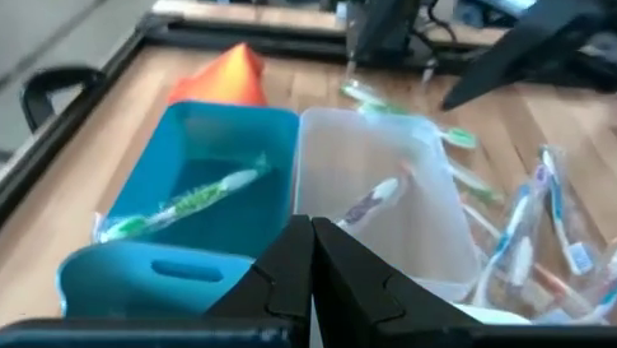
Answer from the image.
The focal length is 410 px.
Point (116, 4) closer than point (78, 46)? Yes or no?
No.

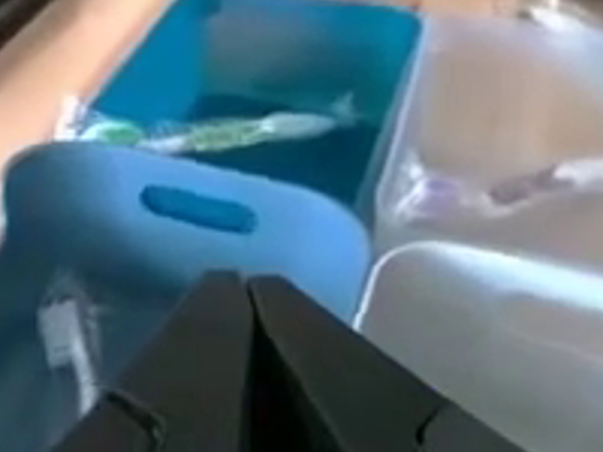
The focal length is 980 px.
Point (110, 109) closer than point (251, 218)? Yes or no?
No.

